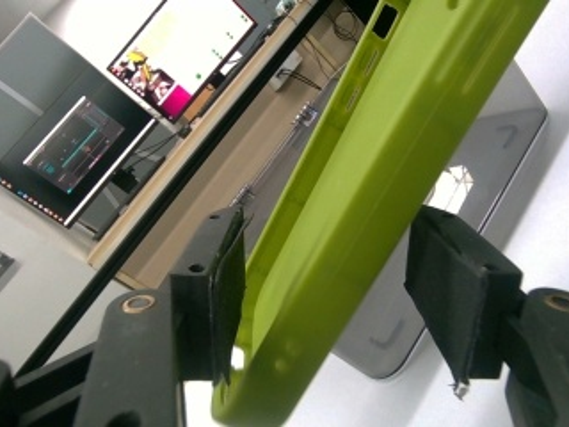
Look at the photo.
Q: Depth to pixel column 68, row 324, please. In centimeters, please. Tell me briefly.
A: From the lens, pixel column 68, row 324 is about 99cm away.
Q: Depth of pixel column 336, row 68 from the viewer? In centimeters, please. Use a full sentence.
A: From the viewpoint of this photo, pixel column 336, row 68 is 159cm away.
Q: farther from camera: pixel column 303, row 56 or pixel column 269, row 376? Use a full sentence.
A: Between pixel column 303, row 56 and pixel column 269, row 376, the more distant from the lens is pixel column 303, row 56.
Q: Is pixel column 374, row 75 farther from the camera than pixel column 48, row 246, or is it the other way around? Use a full sentence.
A: Between pixel column 374, row 75 and pixel column 48, row 246, the more distant from the lens is pixel column 48, row 246.
Q: Are the camera and pixel column 136, row 143 separated by more than 120cm?
A: Yes.
